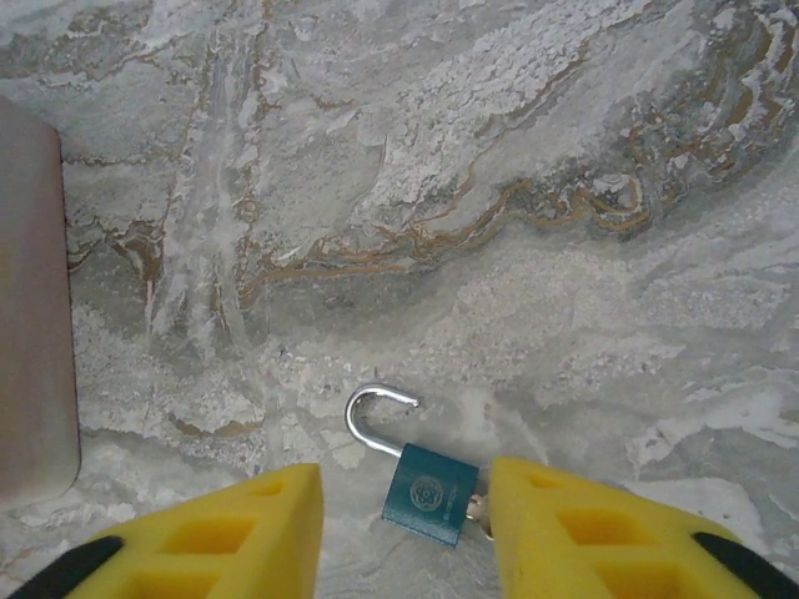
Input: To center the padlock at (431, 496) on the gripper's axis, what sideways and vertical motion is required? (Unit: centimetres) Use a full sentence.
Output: Getting the TCP in line with the padlock at (431, 496) takes 0.8 cm right and 4.6 cm down.
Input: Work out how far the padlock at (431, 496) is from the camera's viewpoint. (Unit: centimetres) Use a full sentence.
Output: The estimated depth of the padlock at (431, 496) from the camera is 14.9 cm.
